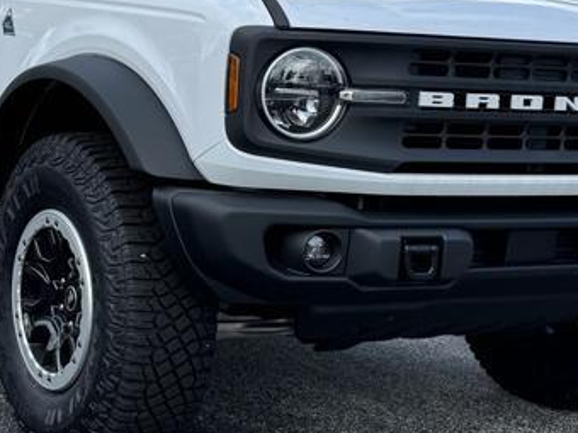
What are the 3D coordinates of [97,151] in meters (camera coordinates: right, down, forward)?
(-0.52, -0.17, 3.65)

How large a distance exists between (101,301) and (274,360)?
1.65 meters

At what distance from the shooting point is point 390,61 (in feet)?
10.8

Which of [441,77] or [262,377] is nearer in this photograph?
[441,77]

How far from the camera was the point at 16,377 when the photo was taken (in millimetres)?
3909

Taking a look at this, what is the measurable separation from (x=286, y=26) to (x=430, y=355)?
2404mm

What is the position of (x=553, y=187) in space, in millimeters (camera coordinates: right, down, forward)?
(691, -77, 3586)

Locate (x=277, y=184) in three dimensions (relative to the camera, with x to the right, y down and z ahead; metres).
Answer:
(-0.03, -0.08, 3.27)

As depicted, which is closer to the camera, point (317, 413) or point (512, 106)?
point (512, 106)

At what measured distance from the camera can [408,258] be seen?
3.31m

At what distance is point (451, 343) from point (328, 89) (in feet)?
8.17

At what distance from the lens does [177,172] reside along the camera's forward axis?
3.31 metres

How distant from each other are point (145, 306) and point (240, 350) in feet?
5.93

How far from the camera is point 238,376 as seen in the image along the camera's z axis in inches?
189

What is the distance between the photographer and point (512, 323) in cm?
372

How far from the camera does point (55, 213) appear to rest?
3.73m

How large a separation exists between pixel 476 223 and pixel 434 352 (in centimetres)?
199

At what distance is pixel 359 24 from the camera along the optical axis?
10.7 feet

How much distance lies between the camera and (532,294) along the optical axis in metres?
3.61

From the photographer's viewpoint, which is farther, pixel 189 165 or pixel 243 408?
pixel 243 408

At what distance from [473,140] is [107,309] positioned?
1.03 meters
